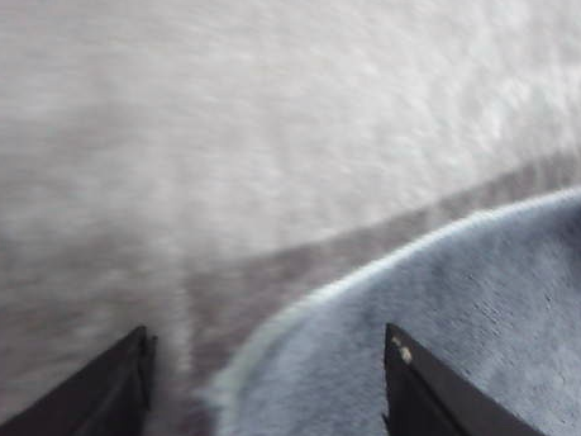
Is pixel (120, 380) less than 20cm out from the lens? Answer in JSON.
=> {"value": true}
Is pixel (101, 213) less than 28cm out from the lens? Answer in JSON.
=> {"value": true}
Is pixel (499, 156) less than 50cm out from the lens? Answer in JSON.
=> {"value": true}
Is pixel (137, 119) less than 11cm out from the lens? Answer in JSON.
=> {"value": false}
